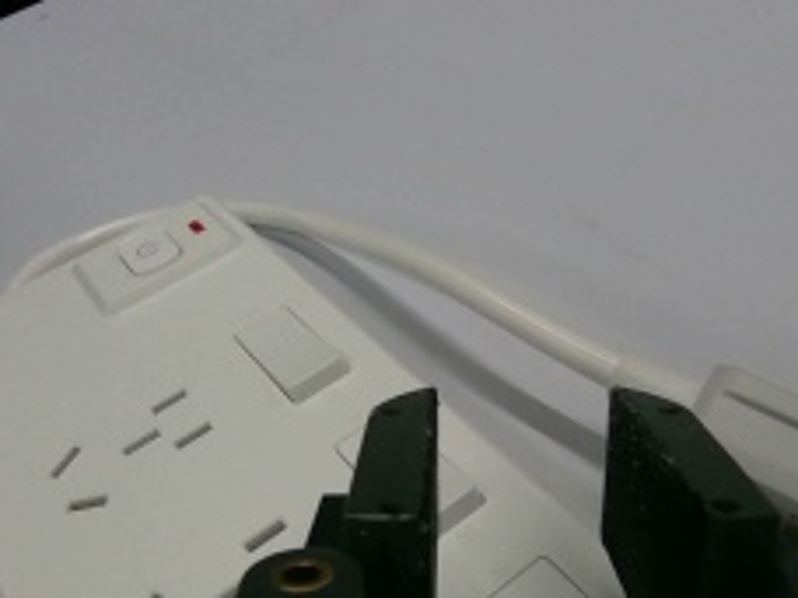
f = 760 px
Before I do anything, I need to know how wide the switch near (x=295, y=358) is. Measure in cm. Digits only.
1.3
